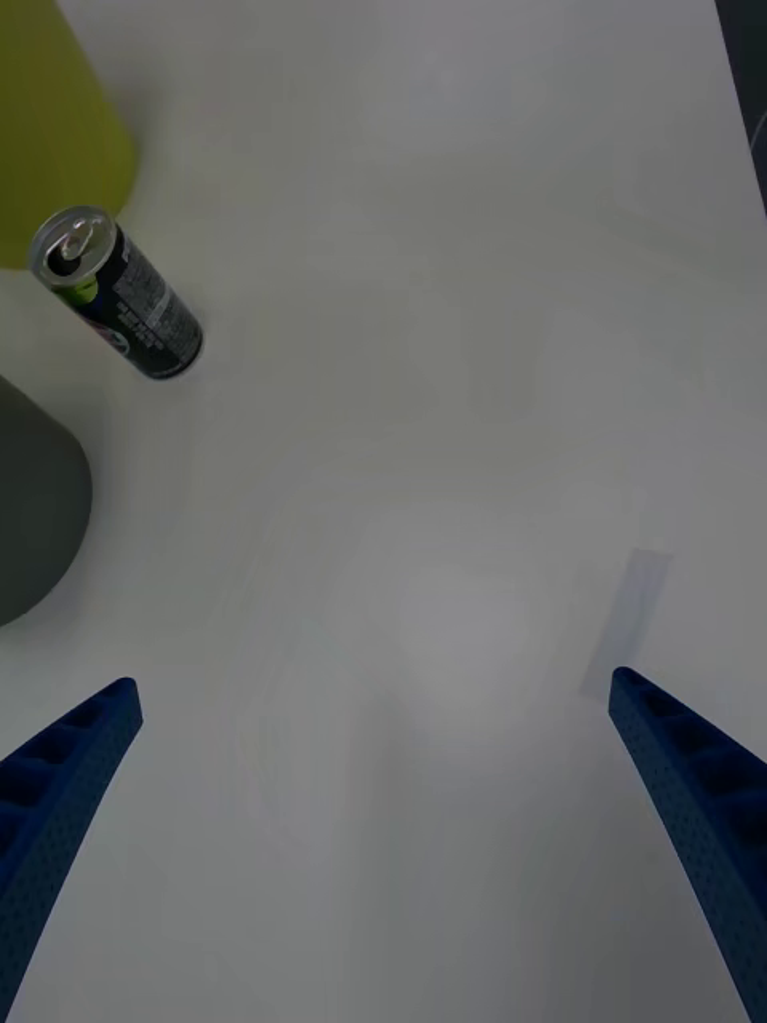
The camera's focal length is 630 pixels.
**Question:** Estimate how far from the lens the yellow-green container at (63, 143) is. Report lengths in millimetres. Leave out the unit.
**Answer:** 419

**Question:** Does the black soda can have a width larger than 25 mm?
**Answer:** Yes

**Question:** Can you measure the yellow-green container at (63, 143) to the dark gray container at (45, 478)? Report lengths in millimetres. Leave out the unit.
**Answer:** 236

